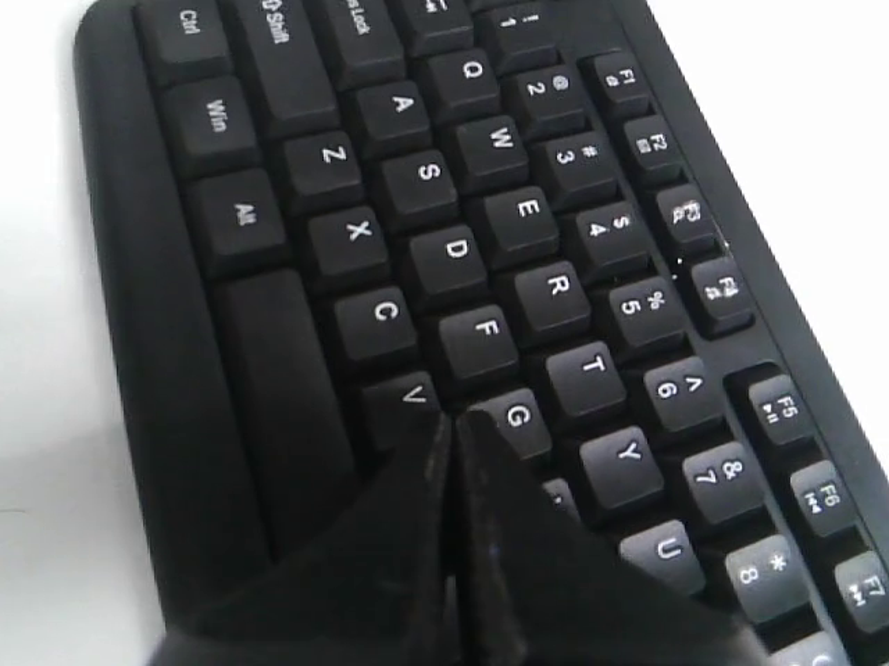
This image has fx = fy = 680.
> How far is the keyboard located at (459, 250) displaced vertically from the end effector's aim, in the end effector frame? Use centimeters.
3.3 up
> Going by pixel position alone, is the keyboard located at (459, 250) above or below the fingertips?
above
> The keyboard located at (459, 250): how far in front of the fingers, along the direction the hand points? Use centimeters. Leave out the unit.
4.1
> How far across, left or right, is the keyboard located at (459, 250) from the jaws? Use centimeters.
0.2 to the right
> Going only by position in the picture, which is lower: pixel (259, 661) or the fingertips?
pixel (259, 661)
